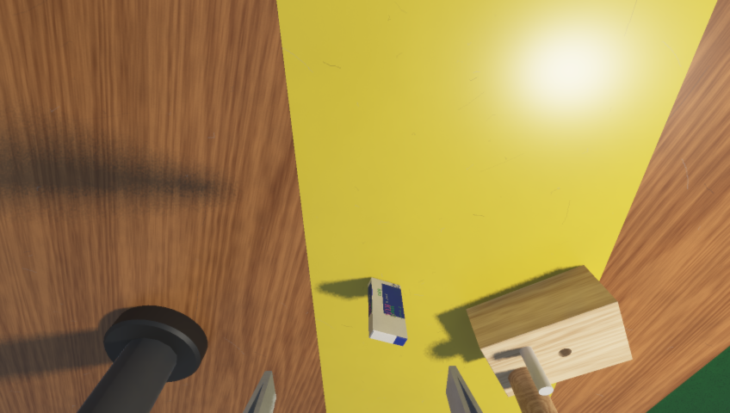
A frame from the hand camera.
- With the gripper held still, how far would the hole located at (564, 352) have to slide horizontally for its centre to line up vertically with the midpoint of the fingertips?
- 0.22m
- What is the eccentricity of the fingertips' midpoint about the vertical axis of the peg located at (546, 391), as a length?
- 0.19m
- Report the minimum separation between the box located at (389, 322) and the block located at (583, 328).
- 0.07m
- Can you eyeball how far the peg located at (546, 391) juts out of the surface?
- 0.04m
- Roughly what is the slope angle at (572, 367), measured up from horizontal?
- 0°
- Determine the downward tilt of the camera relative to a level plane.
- 61°
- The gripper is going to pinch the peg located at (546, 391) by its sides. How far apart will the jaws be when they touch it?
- 0.01m
